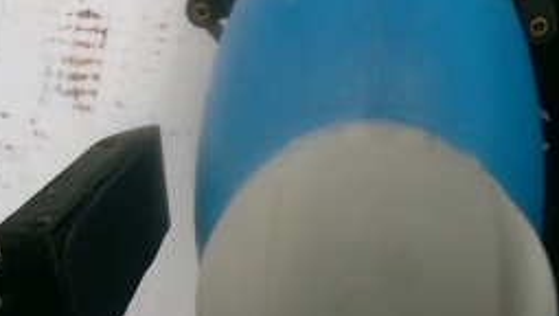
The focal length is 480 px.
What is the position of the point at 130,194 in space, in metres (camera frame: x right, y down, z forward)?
(-0.026, 0.006, 0.088)

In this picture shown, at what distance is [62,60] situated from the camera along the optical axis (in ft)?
1.128

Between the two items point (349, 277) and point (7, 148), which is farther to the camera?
point (7, 148)

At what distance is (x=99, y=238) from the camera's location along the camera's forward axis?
7.7cm

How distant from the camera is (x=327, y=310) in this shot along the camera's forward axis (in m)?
0.062

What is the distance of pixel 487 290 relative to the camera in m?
0.059

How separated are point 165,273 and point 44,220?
11.69 inches

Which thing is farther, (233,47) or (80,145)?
(80,145)

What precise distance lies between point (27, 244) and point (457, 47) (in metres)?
0.070

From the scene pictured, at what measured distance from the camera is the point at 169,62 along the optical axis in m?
0.338

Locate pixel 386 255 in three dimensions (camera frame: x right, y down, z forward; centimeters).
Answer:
(1.4, 1.2, 6.1)

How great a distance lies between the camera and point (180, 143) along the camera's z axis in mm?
342

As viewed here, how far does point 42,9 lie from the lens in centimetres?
34.2

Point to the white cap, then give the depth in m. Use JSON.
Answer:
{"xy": [375, 260], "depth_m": 0.061}

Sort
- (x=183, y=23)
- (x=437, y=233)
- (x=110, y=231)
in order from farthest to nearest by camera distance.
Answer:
(x=183, y=23) → (x=110, y=231) → (x=437, y=233)

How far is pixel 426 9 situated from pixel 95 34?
0.312 meters

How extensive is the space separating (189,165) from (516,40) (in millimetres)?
282

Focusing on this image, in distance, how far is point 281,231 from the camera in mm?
63
